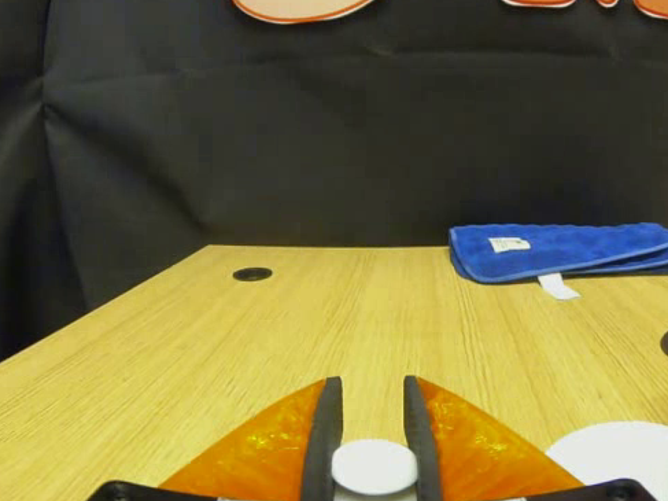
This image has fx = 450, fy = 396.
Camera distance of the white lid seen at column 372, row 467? I'd say 10.0 centimeters.
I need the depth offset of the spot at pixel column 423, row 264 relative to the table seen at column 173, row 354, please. The spot at pixel column 423, row 264 is 23.9 centimeters farther back.
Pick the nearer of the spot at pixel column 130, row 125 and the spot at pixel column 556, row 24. The spot at pixel column 556, row 24, by the look of it.
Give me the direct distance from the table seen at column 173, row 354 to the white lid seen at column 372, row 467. I'd say 34.6 centimeters.
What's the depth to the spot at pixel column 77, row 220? Depth: 69.9 centimeters.
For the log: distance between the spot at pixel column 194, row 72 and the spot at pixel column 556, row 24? ~56.6 centimeters
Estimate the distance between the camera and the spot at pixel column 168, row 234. 75.0 centimeters.
